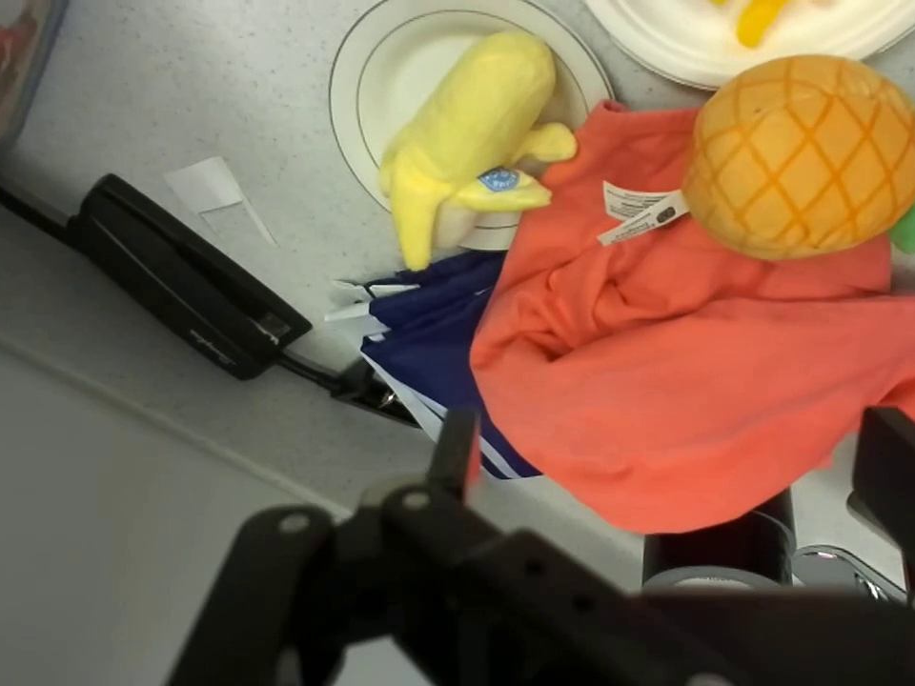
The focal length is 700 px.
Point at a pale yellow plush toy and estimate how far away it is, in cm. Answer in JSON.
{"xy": [477, 124], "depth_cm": 32.8}
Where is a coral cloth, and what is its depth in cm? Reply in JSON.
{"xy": [704, 419], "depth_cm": 39.1}
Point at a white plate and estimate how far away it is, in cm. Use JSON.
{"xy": [678, 47], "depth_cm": 32.0}
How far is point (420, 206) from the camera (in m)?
0.369
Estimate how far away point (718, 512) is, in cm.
41.8
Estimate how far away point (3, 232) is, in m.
0.463
